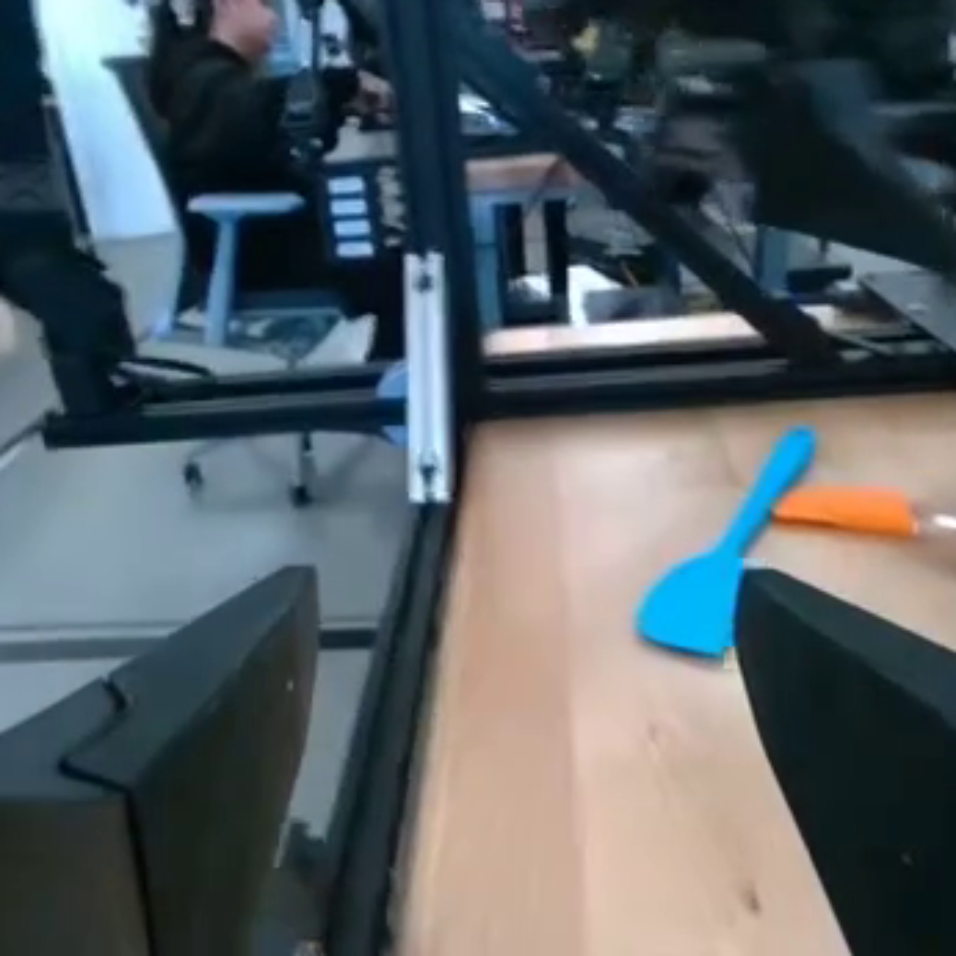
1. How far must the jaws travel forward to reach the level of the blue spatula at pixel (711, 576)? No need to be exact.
~24 centimetres
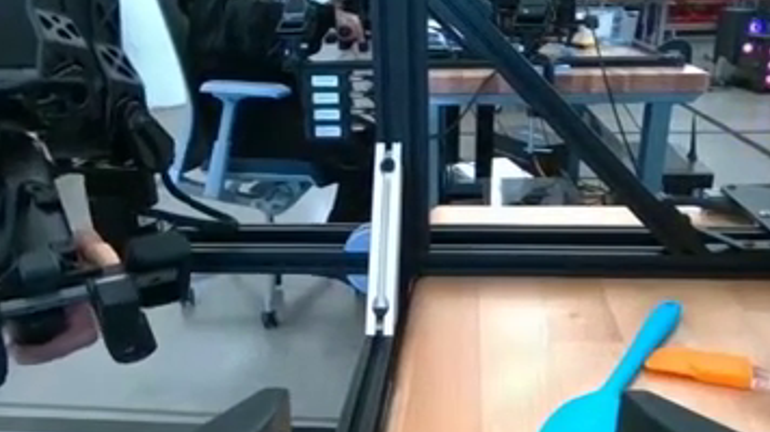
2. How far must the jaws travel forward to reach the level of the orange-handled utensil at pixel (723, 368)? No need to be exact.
~28 centimetres
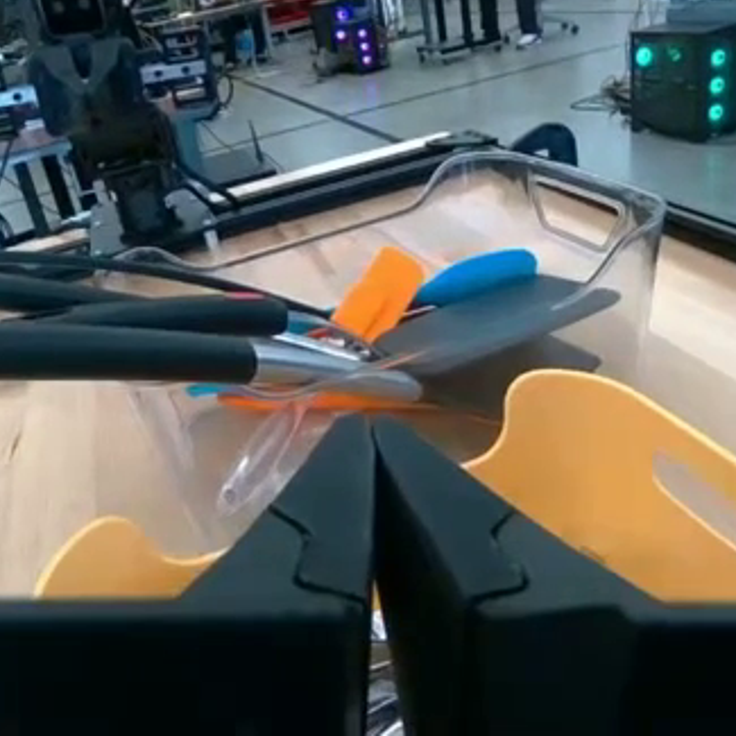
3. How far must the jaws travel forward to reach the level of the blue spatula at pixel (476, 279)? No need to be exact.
~30 centimetres
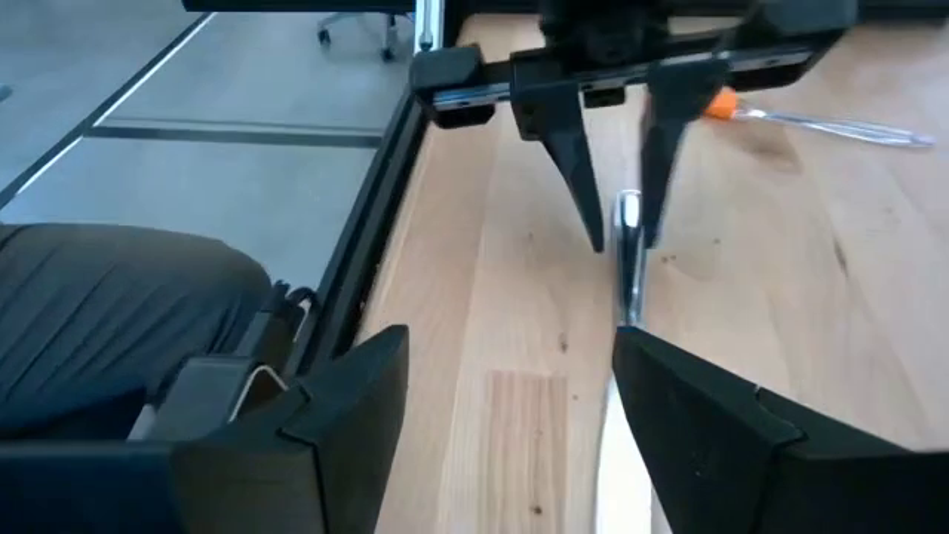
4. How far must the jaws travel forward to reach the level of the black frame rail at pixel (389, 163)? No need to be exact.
~21 centimetres
